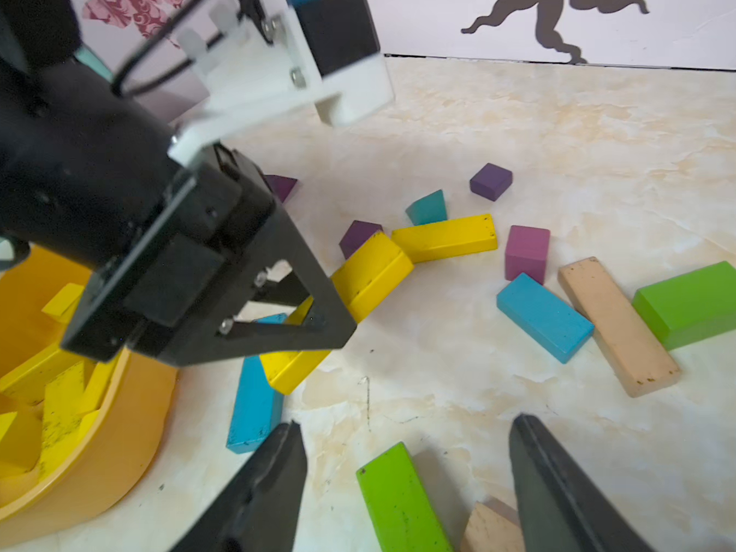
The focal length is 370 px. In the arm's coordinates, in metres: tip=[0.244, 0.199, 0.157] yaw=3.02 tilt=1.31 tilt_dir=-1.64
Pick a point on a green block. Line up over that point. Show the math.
Green block: at (401, 512)
Spot straight below the gripper: (461, 550)
Error right in the image ≈ -0.027 m
Error up in the image ≈ 0.012 m
Image right, in the arm's axes = (cos(yaw), sin(yaw)) = (cos(3.02), sin(3.02)) = (-0.993, 0.121)
Image up, in the arm's axes = (-sin(yaw), cos(yaw)) = (-0.121, -0.993)
Move = error right × image right + error up × image up = -0.027 × (-0.993, 0.121) + 0.012 × (-0.121, -0.993) = (0.025, -0.015) m
Goal = tip + move = (0.244, 0.199) + (0.025, -0.015) = (0.269, 0.184) m
Distance to move = √(0.025² + (-0.015)²) = 0.029 m
Lined up before the move (within 0.02 m)? 0.029 ≥ 0.02, so no
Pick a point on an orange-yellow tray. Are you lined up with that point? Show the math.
Orange-yellow tray: at (83, 479)
Spot straight below the gripper: (461, 550)
Error right in the image ≈ -0.203 m
Error up in the image ≈ 0.028 m
Image right, in the arm's axes = (cos(yaw), sin(yaw)) = (cos(3.02), sin(3.02)) = (-0.993, 0.121)
Image up, in the arm's axes = (-sin(yaw), cos(yaw)) = (-0.121, -0.993)
Move = error right × image right + error up × image up = -0.203 × (-0.993, 0.121) + 0.028 × (-0.121, -0.993) = (0.198, -0.052) m
Goal = tip + move = (0.244, 0.199) + (0.198, -0.052) = (0.442, 0.147) m
Distance to move = √(0.198² + (-0.052)²) = 0.205 m
Lined up (within 0.02 m)? 0.205 ≥ 0.02, so no
